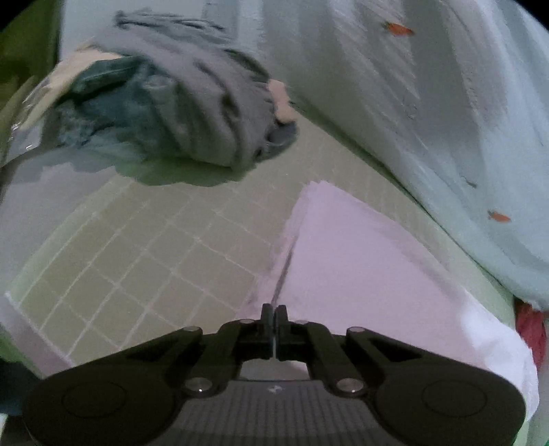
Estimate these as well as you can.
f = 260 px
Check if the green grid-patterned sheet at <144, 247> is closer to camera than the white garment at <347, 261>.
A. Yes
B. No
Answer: A
